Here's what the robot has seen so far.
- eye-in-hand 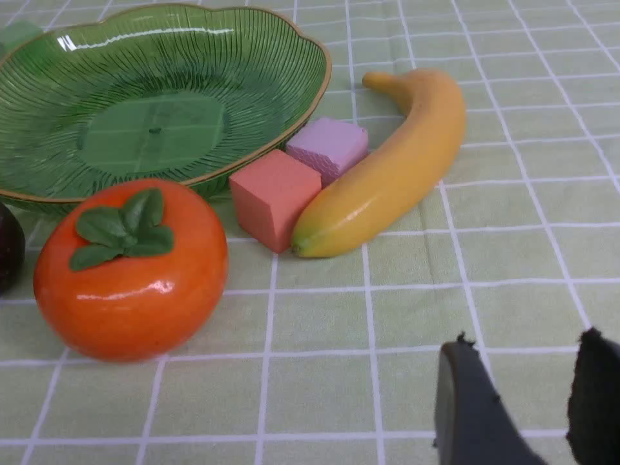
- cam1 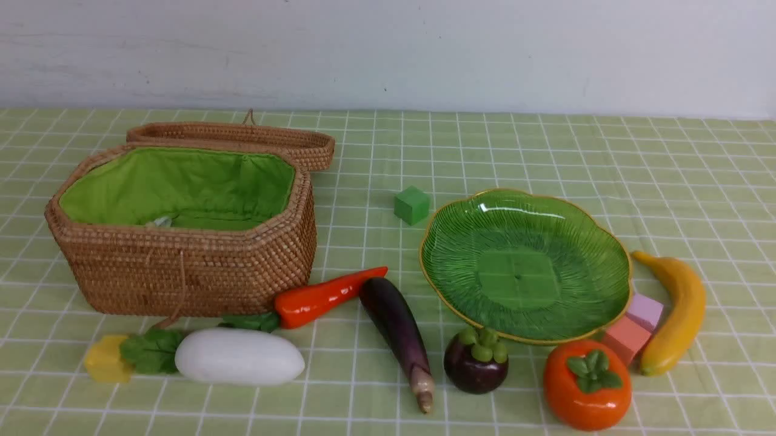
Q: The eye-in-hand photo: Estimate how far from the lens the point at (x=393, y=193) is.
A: 302 millimeters
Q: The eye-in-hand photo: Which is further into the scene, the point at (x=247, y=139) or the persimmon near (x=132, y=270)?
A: the point at (x=247, y=139)
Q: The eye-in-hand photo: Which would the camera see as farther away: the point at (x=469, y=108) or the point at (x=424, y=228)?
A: the point at (x=469, y=108)
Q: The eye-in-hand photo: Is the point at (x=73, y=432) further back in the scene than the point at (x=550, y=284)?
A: no
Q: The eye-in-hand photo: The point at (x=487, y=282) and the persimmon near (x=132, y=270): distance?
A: 164 millimeters
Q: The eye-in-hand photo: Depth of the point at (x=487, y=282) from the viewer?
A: 283 millimeters
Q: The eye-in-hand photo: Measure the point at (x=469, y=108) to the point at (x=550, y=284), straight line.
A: 160 millimeters
